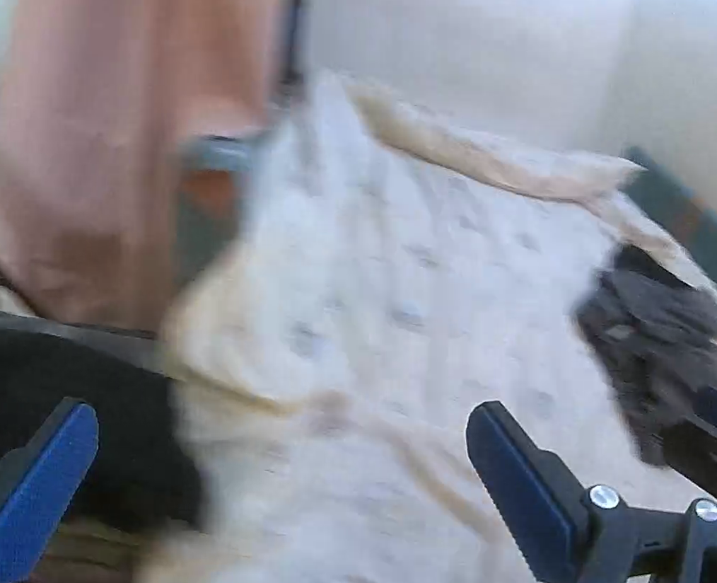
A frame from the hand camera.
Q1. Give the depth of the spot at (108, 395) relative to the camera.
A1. 333 mm

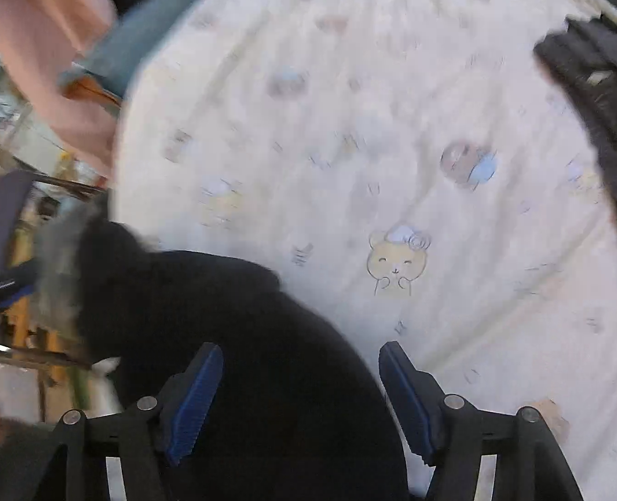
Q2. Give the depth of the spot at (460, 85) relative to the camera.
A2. 234 mm

